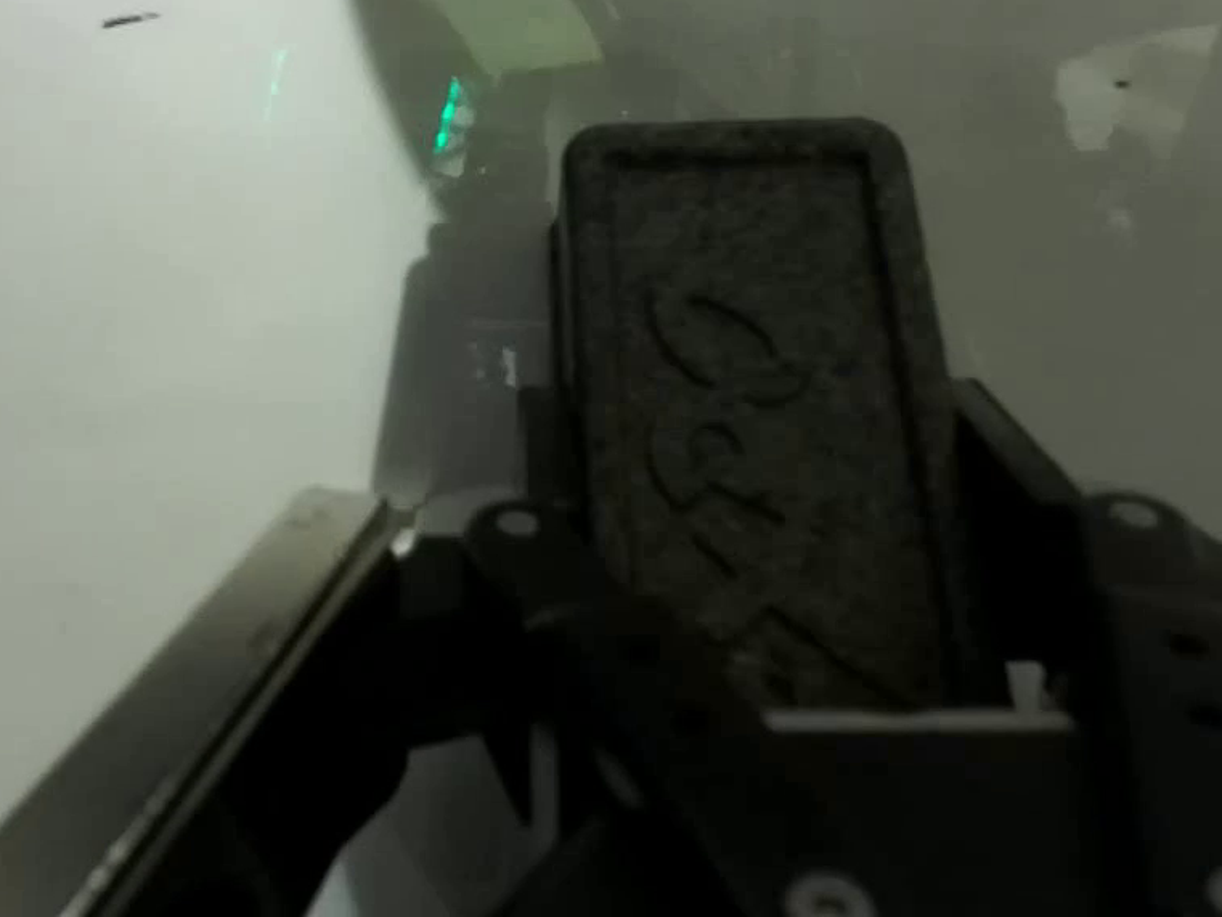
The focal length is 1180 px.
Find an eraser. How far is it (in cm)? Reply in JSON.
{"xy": [749, 243], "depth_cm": 16.5}
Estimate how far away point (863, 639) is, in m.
0.139
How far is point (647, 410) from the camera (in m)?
0.153
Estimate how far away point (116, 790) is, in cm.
8.5
